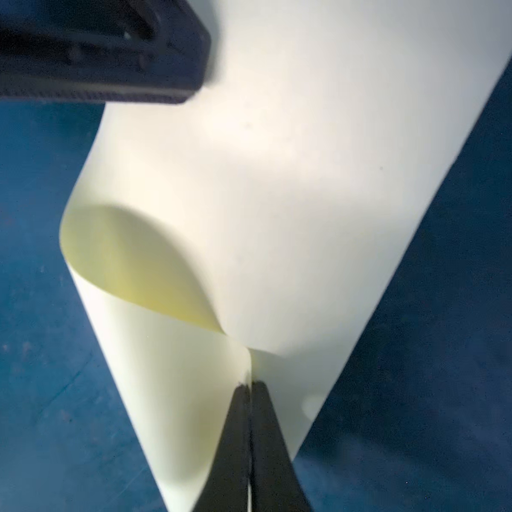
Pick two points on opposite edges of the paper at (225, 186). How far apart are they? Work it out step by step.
True size ≈ 9.8 cm
Opposite edges: (102, 120), (391, 276)
Apparent size = √((391 − 102)² + (276 − 120)²) = 328 px
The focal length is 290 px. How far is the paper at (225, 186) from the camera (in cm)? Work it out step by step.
Depth = focal length × true size ÷ apparent size = 290 × 9.8 ÷ 328 = 8.7 cm
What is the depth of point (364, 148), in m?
0.07
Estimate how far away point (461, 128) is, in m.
0.07
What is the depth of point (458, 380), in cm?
8.2
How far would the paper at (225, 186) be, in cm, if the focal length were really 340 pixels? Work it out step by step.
Depth = focal length × true size ÷ apparent size = 340 × 9.8 ÷ 328 = 10.2 cm
